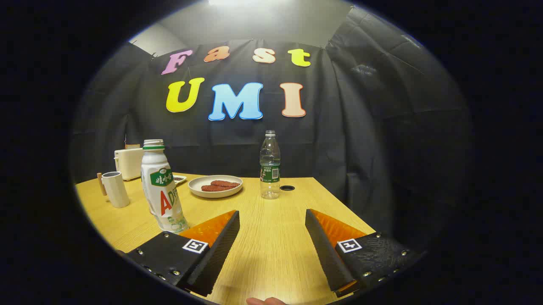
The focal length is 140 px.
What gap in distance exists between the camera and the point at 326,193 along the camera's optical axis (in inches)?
16.56

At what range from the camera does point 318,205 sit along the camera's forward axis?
340 millimetres

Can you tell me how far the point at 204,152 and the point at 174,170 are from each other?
0.29 meters

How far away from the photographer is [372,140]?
65.5cm

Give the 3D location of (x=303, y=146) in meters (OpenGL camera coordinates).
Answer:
(0.180, 0.081, -0.860)

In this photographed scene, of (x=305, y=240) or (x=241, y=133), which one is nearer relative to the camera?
(x=305, y=240)

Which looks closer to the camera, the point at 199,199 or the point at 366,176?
the point at 199,199

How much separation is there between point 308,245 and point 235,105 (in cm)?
89.0

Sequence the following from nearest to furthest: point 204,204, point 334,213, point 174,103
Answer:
point 334,213
point 204,204
point 174,103

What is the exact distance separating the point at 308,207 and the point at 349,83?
3.151 ft

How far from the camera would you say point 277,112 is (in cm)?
83.9

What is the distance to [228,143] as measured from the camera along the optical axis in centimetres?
81.9

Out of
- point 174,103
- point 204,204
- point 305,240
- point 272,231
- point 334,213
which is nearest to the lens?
point 305,240

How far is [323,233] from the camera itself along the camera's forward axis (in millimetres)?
89

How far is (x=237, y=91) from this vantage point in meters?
0.81

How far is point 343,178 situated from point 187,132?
1054 mm

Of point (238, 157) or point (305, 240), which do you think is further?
point (238, 157)

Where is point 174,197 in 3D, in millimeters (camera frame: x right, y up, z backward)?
(-157, -71, -168)

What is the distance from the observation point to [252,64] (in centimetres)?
80.2

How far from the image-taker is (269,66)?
81.8cm

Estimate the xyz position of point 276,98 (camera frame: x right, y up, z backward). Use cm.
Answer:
(1.3, 44.3, -83.5)

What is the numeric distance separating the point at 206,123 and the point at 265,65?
650mm

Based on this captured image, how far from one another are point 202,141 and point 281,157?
0.52m
